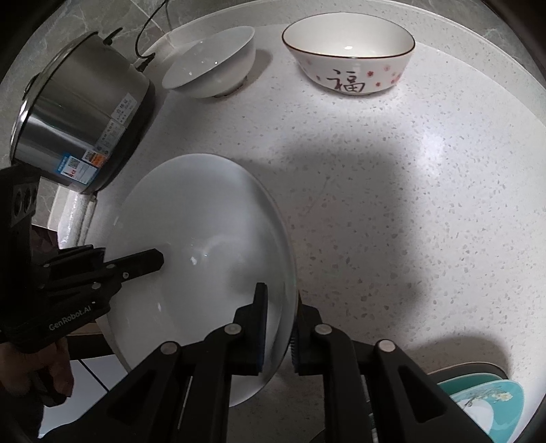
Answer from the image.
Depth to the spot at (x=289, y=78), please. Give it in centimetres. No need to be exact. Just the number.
18
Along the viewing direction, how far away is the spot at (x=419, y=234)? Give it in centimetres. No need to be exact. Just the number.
12
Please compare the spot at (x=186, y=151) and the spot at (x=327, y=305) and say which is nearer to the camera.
spot at (x=327, y=305)
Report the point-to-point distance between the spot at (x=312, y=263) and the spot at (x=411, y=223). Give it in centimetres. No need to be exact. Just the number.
7
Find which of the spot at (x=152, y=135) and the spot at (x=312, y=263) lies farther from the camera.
spot at (x=152, y=135)
